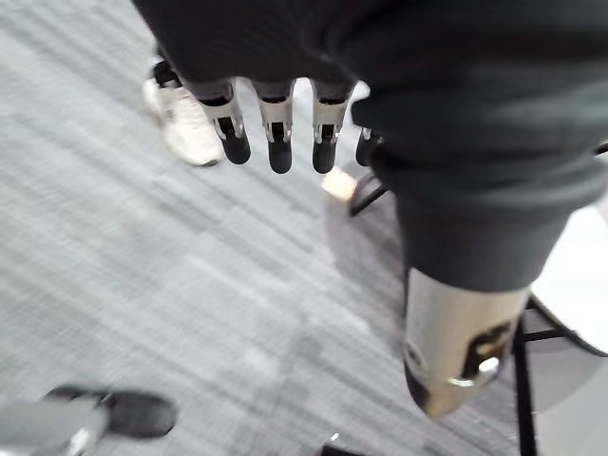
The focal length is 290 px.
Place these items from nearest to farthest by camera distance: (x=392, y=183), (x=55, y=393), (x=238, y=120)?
1. (x=392, y=183)
2. (x=238, y=120)
3. (x=55, y=393)

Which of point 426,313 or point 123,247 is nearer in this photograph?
point 426,313

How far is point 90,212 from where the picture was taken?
556 millimetres

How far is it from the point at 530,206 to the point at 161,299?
0.601 meters

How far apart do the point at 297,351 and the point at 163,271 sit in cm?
31.9

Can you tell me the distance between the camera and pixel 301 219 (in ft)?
2.501

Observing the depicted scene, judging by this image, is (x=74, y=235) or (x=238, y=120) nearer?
(x=238, y=120)

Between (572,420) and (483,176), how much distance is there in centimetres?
119.2

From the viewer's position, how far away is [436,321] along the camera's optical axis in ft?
0.291

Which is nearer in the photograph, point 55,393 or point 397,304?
point 55,393

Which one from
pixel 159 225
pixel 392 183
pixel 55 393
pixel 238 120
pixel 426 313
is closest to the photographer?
pixel 392 183

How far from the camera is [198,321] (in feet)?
1.817

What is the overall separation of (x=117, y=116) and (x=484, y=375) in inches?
32.03

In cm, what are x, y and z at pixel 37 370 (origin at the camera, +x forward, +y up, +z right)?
(43.8, -20.6, -42.3)

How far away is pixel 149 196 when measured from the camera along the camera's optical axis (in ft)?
2.011

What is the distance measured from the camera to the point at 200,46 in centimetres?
6.9

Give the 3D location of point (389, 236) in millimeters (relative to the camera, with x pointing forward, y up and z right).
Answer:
(884, 3, 237)

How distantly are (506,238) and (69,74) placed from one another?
2.977 feet

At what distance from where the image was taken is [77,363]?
0.461 meters

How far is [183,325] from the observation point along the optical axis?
541mm

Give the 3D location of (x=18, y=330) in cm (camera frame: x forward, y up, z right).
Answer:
(44.6, -14.6, -46.2)

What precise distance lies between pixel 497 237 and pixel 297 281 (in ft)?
2.075

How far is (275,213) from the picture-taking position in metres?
0.733
